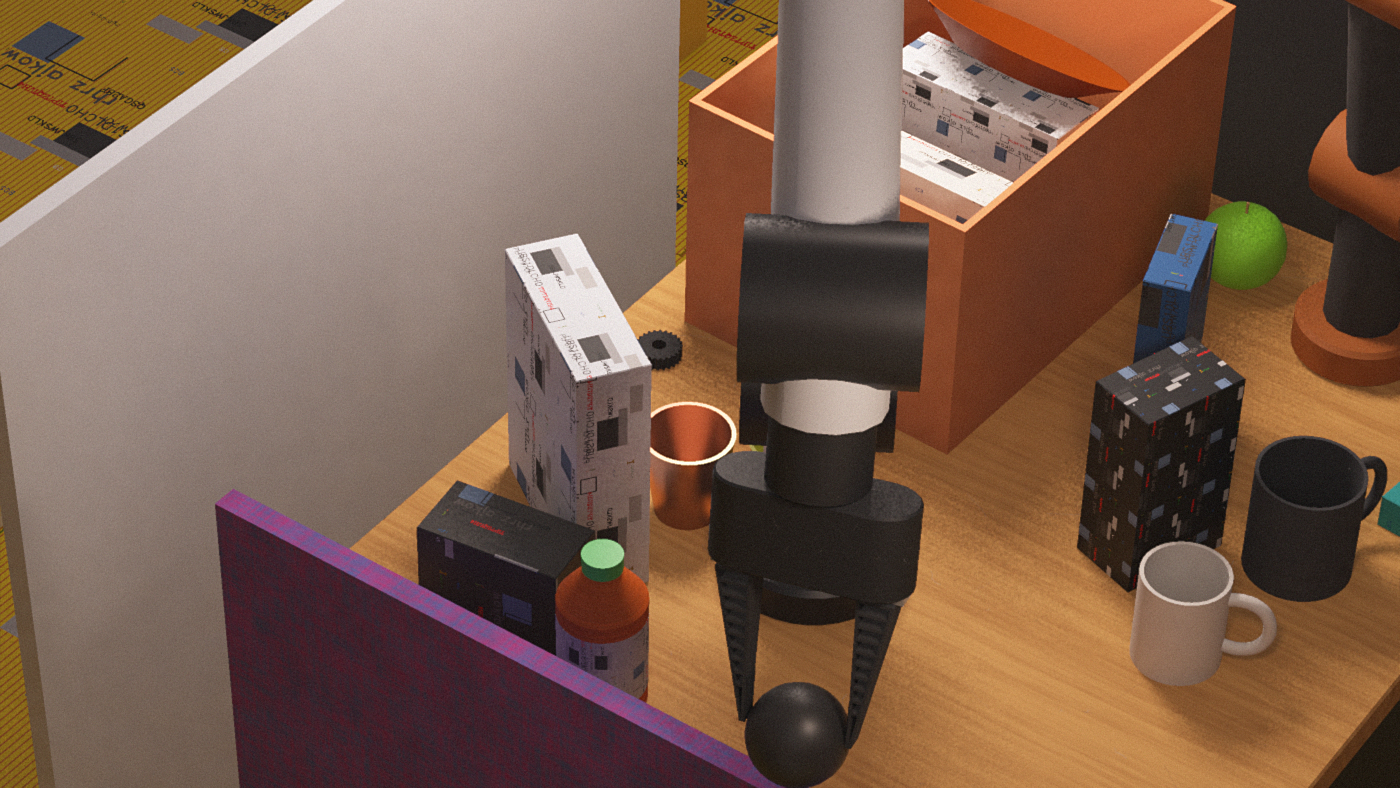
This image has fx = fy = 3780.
Between pixel [146, 770] and pixel [1105, 665], what's closest to the camera? Format: JSON
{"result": "pixel [1105, 665]"}
Depth estimate for the mug @ [1189, 615], please. Answer in meters. Round it. Format: JSON
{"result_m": 2.7}
Is distance camera to the box @ [1159, 457] smaller than 4 m? Format: JSON
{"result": true}
what is distance of pixel [1068, 294] to the camera
Answer in meters. Round it. Format: JSON
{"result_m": 3.0}
Quick one: depth of pixel [1120, 242] in meters? Round it. Format: JSON
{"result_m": 3.0}
Which is closest to the camera between pixel [1243, 174] and pixel [1104, 538]? Format: JSON
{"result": "pixel [1104, 538]"}
What's the distance from my viewpoint to pixel [583, 619] in meters? Round it. Format: JSON
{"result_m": 2.7}
